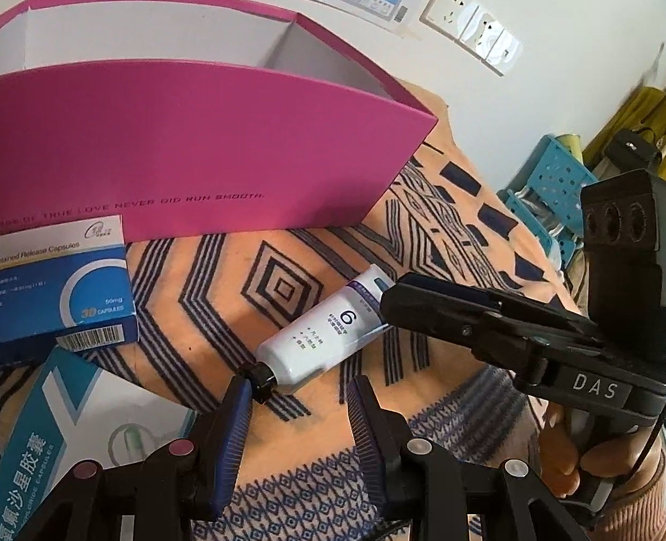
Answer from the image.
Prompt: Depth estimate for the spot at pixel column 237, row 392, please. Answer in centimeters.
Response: 10.1 centimeters

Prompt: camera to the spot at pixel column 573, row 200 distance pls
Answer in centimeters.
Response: 69.4 centimeters

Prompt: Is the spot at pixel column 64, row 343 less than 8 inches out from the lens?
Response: yes

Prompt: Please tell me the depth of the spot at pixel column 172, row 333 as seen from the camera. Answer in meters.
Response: 0.139 meters

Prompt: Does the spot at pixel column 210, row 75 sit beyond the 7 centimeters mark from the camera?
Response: yes

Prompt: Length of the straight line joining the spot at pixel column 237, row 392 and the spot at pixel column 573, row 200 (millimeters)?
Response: 928 millimeters

